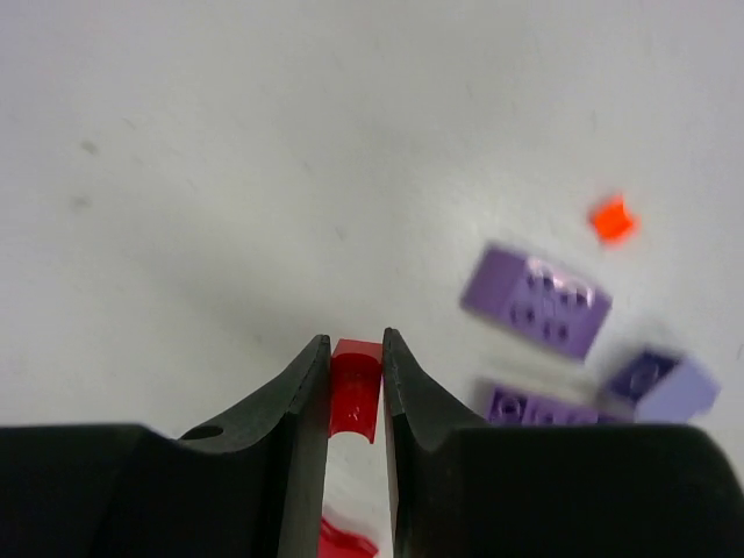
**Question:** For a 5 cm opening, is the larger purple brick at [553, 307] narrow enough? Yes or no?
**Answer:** yes

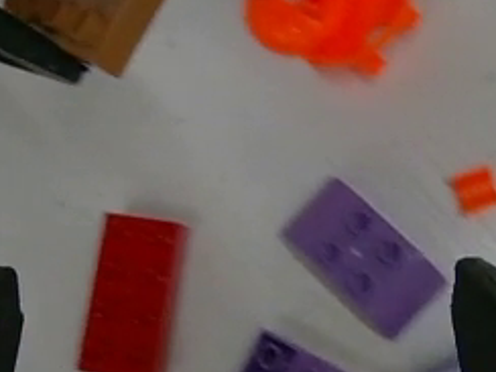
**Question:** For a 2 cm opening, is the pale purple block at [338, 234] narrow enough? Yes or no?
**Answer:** no

